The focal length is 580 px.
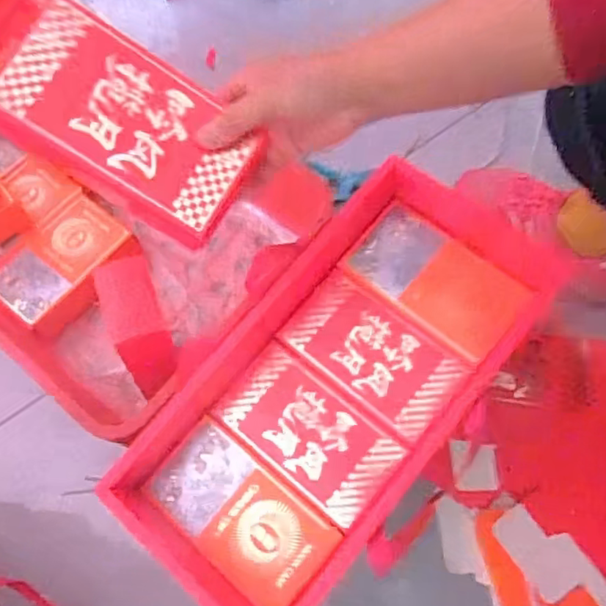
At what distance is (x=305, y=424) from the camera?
0.521m

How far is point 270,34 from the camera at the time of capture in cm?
102.7

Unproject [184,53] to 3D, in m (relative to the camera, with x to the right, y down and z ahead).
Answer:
(-0.208, -0.437, 1.032)

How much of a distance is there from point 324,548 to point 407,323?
216mm

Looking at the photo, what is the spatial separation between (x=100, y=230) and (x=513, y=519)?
1.913 ft

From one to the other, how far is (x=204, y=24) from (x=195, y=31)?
2.1 centimetres

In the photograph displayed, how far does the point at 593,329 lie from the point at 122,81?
23.92 inches

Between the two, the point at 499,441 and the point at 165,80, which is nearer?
the point at 165,80

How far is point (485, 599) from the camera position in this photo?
0.588 metres

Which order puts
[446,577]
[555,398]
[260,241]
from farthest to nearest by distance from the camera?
1. [260,241]
2. [555,398]
3. [446,577]

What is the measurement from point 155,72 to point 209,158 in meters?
0.068

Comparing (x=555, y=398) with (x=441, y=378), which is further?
(x=555, y=398)

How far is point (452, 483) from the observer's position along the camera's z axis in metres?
0.620

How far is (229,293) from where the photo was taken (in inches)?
29.38

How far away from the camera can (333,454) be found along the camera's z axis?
50.8cm

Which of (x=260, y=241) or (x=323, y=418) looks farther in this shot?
(x=260, y=241)

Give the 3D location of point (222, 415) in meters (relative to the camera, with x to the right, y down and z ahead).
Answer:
(-0.075, 0.105, 0.532)

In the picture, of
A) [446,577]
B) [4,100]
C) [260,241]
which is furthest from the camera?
[260,241]

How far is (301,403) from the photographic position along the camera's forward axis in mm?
529

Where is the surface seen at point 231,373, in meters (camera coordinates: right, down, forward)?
(-0.068, 0.067, 0.542)

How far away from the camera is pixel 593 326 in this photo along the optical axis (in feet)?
2.361

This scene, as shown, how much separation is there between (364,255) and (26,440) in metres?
0.454

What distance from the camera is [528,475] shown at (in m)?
0.624
